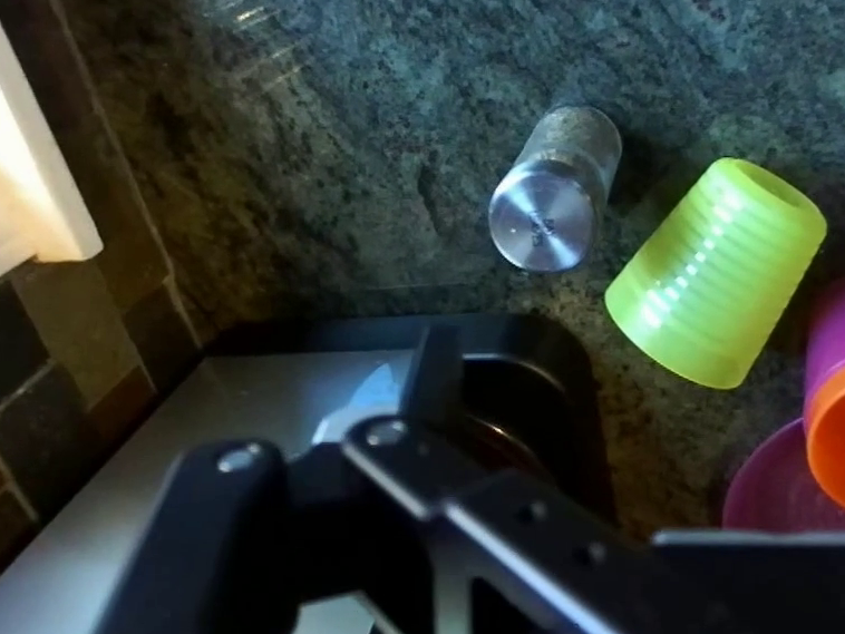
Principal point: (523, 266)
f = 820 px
Operator: Assuming the axes x right, y down, z forward, what is the location of the spice bottle in cm relative to the camera?
Robot: 1.4, -3.3, 31.6
